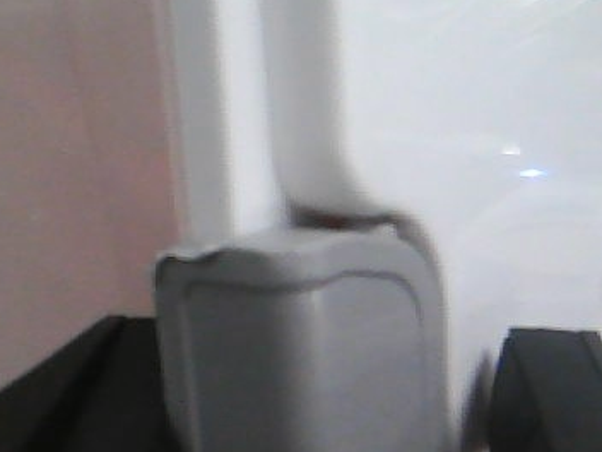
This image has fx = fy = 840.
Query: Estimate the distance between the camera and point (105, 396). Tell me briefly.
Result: About 9.5 centimetres from the camera.
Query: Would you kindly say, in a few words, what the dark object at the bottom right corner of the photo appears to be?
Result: A gripper finger
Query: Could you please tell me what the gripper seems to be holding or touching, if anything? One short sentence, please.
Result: It isn't clear that it's touching anything, but a grey block-like part is between its dark fingers.
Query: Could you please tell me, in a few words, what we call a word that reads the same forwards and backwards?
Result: A palindrome
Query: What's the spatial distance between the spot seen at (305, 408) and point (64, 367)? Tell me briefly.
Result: Roughly 2.9 centimetres in a straight line.
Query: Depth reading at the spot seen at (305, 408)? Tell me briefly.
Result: It's 8.8 centimetres away.
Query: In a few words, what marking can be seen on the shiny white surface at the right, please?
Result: Bright spots of reflected light
